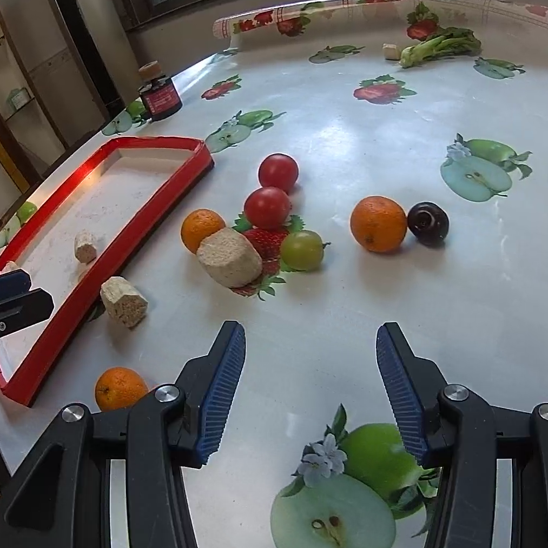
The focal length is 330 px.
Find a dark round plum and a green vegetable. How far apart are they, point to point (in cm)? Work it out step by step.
Dark round plum: at (427, 221), depth ≈ 19.5 cm
Green vegetable: at (454, 40), depth ≈ 39.7 cm
Gap in the image plane ≈ 32.6 cm
Depth gap = 39.7 - 19.5 = 20.2 cm
Straight-line distance = sqrt(gap in the image plane^2 + depth gap^2) = sqrt(32.6^2 + 20.2^2) = 38.4 cm
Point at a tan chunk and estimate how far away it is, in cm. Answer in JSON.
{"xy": [124, 302], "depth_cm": 20.2}
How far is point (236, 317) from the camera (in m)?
0.203
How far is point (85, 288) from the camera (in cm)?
21.5
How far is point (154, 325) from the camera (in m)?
0.210
